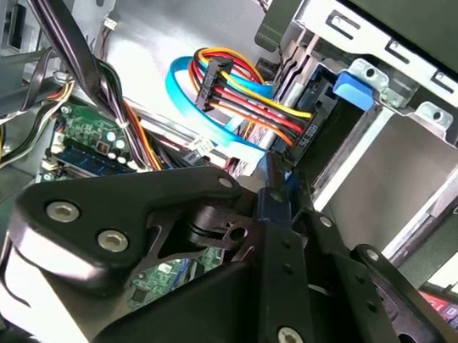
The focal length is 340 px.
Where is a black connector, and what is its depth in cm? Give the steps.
Position in the image: (219, 65)
Edges: (201, 109), (224, 57)
Apparent size = sqrt((224 - 201)^2 + (109 - 57)^2) = 57 px
Real size: about 2.5 cm
Distance = focal length * real size / apparent size = 340 * 2.5 / 57 = 14.9 cm
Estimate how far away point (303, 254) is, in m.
0.091
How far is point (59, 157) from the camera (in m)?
0.279
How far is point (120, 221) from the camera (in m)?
0.075
